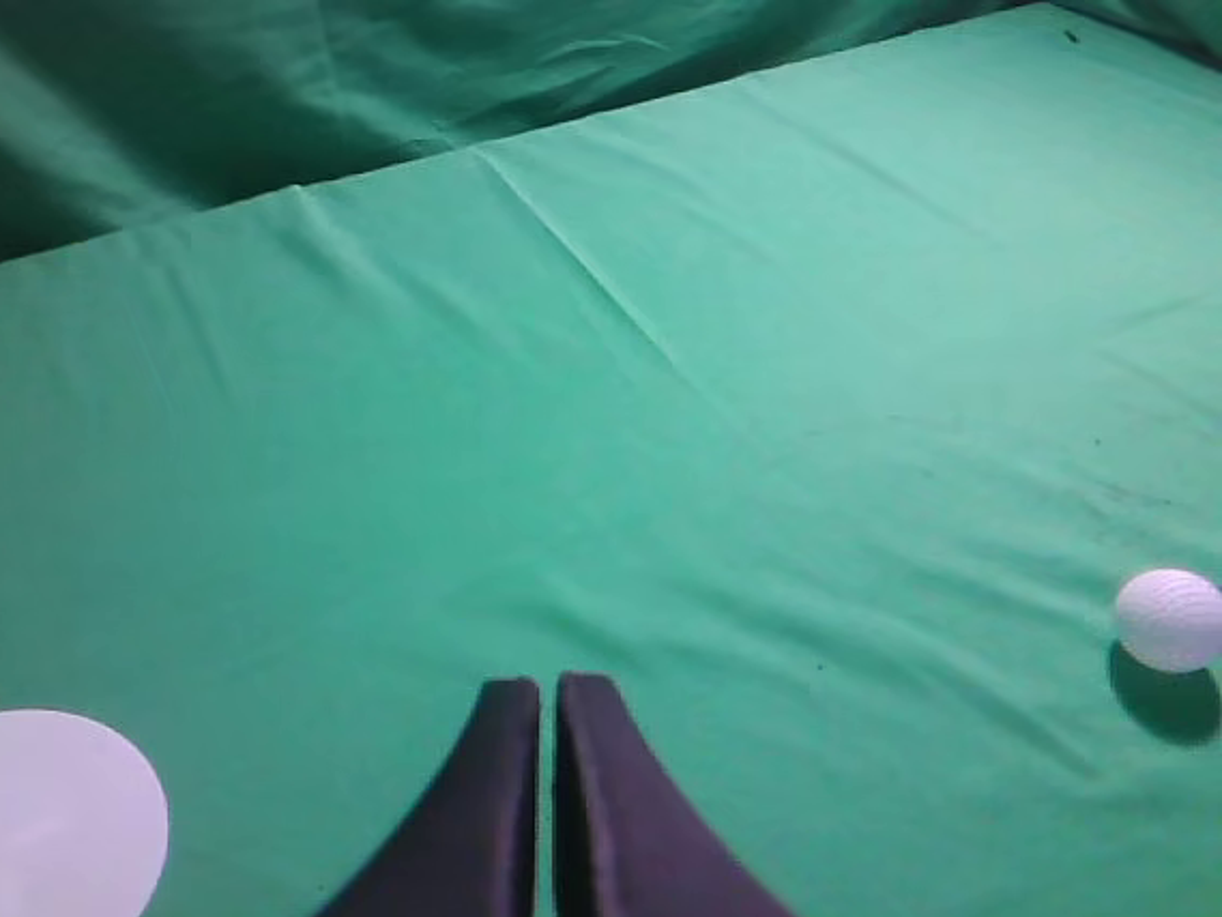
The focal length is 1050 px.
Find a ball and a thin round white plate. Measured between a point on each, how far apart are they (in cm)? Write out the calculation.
Ball: at (1167, 606), depth ≈ 40.1 cm
Thin round white plate: at (7, 838), depth ≈ 37.6 cm
Difference across the image ≈ 43.1 cm
Depth difference = 40.1 - 37.6 = 2.5 cm
Distance = sqrt(difference across the image^2 + depth difference^2) = sqrt(43.1^2 + 2.5^2) = 43.2 cm
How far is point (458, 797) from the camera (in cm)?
9.0
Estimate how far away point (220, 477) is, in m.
0.513
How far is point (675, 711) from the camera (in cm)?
41.0
